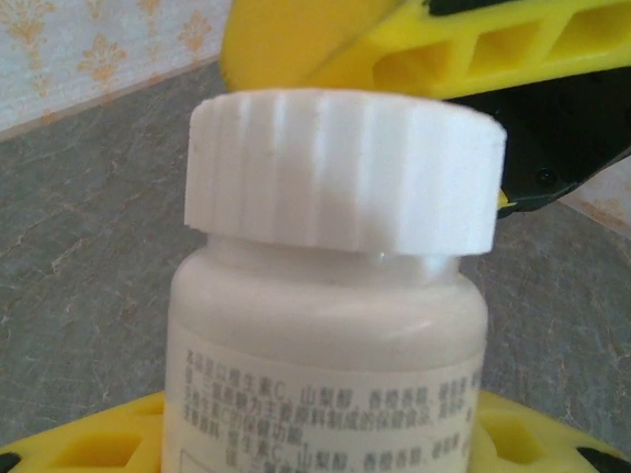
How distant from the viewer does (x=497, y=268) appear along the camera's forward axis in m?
0.445

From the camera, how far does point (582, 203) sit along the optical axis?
2.070ft

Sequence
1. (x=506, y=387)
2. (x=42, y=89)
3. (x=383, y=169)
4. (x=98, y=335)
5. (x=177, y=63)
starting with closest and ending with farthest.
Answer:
(x=383, y=169)
(x=98, y=335)
(x=506, y=387)
(x=42, y=89)
(x=177, y=63)

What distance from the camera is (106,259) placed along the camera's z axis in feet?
1.102

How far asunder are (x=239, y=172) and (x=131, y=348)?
0.282 m

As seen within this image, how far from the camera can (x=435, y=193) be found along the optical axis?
5.0cm

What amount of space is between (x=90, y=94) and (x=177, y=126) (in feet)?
0.335

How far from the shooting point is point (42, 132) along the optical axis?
41.3 centimetres

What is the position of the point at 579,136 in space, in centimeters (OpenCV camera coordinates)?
(7.5, -2.8, 12.5)

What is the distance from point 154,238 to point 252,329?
1.108ft

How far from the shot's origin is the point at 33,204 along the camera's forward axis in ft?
1.159

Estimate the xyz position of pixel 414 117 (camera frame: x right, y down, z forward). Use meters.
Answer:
(0.011, -0.013, 0.048)

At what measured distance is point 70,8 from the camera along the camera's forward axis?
1.311ft

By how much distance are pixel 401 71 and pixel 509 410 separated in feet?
0.185

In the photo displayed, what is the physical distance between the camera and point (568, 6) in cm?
5.1

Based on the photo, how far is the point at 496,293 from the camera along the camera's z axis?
42.0cm

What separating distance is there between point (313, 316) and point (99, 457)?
4.7cm

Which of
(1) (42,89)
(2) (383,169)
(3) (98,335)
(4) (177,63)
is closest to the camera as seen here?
(2) (383,169)

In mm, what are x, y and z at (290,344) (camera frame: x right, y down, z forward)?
(-3, 12, 48)

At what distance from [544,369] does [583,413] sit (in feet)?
0.134

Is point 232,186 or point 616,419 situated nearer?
point 232,186

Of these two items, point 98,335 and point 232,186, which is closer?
point 232,186

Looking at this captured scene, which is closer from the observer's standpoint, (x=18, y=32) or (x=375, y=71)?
(x=375, y=71)
